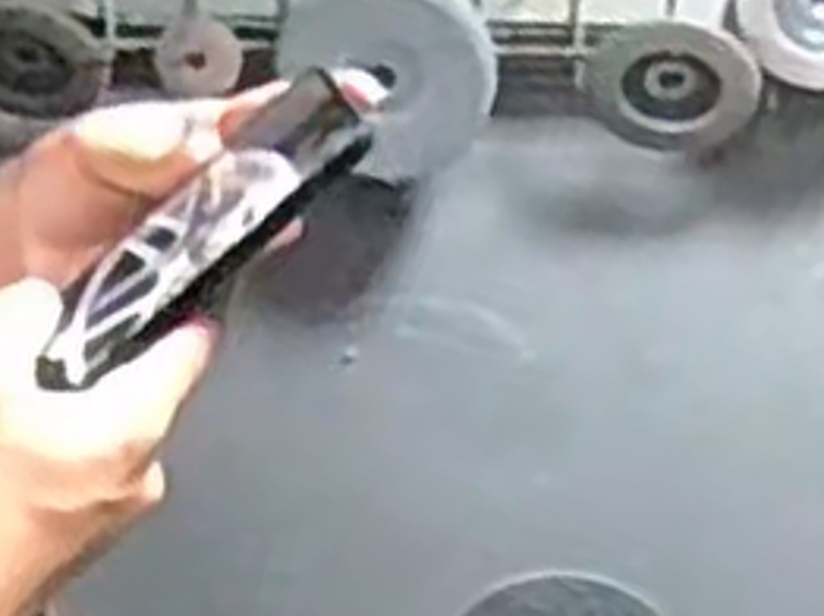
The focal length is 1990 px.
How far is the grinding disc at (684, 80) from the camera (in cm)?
108.0
